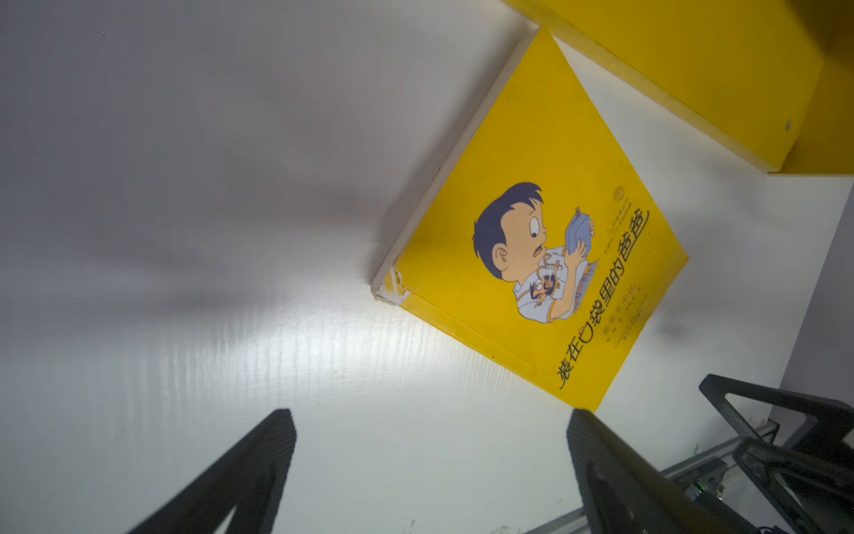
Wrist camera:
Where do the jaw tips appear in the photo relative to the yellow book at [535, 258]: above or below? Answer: below
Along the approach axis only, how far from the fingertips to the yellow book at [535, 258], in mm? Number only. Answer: 89
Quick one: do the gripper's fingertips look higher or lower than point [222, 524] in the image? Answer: higher
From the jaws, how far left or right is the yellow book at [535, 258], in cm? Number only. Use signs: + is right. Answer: 6.1
